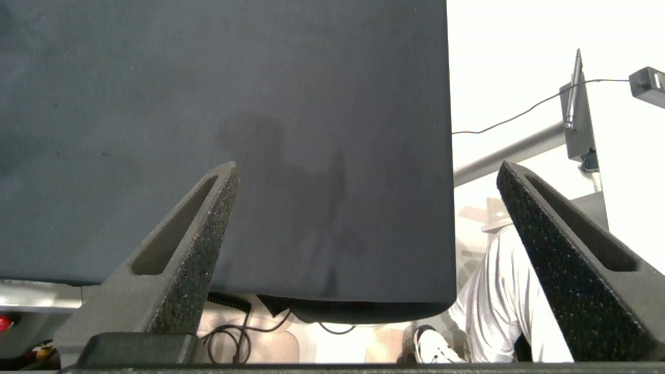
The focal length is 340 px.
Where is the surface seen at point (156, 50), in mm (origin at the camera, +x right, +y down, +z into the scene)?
(-181, -137, 335)

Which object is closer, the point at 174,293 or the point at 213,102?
the point at 174,293

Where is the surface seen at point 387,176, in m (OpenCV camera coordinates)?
(0.057, -0.013, 0.388)

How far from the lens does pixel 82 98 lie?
0.992 ft

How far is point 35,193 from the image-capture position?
0.273m

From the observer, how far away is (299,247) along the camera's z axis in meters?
0.336

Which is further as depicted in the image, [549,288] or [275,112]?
[275,112]

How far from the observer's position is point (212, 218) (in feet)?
0.329

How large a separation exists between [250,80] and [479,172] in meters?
0.786

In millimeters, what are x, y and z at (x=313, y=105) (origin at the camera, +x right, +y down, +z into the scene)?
(-27, -92, 379)

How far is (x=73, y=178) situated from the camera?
0.285 m

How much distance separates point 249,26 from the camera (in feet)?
1.237

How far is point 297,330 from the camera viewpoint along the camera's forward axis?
1001mm

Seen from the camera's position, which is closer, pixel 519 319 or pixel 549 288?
pixel 549 288

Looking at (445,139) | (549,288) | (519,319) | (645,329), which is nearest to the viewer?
(645,329)

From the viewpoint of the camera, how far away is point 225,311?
95.7 centimetres

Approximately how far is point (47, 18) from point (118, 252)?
0.228m

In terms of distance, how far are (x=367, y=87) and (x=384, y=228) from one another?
0.559 ft

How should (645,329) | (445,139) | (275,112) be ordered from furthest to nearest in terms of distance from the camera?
1. (445,139)
2. (275,112)
3. (645,329)

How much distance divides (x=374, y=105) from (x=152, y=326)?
371mm

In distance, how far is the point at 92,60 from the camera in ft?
1.027

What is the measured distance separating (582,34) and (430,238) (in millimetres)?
613

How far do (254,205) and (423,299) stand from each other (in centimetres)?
20.7
